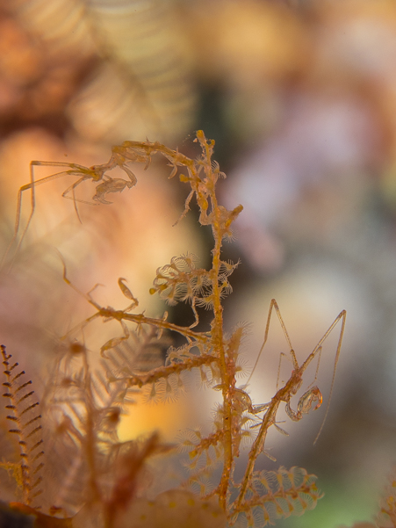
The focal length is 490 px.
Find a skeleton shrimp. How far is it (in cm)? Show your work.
Location: (289, 392)
Opposite edges: (238, 504), (342, 311)
Size in pixels = sqrt((342 - 238)^2 + (504 - 311)^2) = 219 px
Physical size: about 1.5 cm
Distance from the camera = focal length * physical size / size in pixels = 490 * 1.5 / 219 = 3.4 cm
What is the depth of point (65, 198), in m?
0.04
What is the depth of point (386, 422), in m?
0.04
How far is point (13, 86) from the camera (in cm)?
4.2
